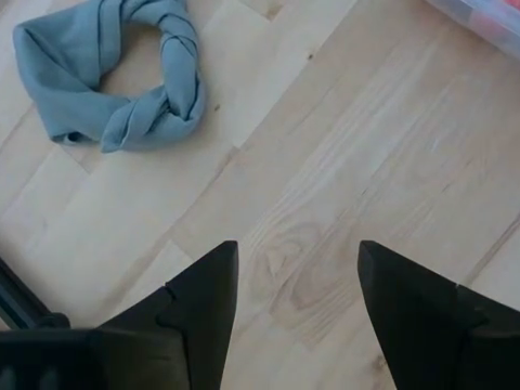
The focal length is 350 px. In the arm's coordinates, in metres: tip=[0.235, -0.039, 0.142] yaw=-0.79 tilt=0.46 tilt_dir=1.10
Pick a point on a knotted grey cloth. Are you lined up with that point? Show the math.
Knotted grey cloth: pixel (67, 42)
Spot straight below the gripper: (315, 241)
Error right in the image: about -0.199 m
Error up in the image: about 0.162 m
Image right, in the arm's axes = (cos(yaw), sin(yaw)) = (cos(-0.79), sin(-0.79)) = (0.704, -0.710)
Image up, in the arm's axes = (-sin(yaw), cos(yaw)) = (0.710, 0.704)
Move = error right * image right + error up * image up = -0.199 * (0.704, -0.710) + 0.162 * (0.710, 0.704) = (-0.025, 0.255) m
Target = tip + move = (0.235, -0.039) + (-0.025, 0.255) = (0.210, 0.216) m
Distance to move = sqrt((-0.025)^2 + 0.255^2) = 0.256 m
Lined up (within 0.02 m)? 0.256 >= 0.02, so no
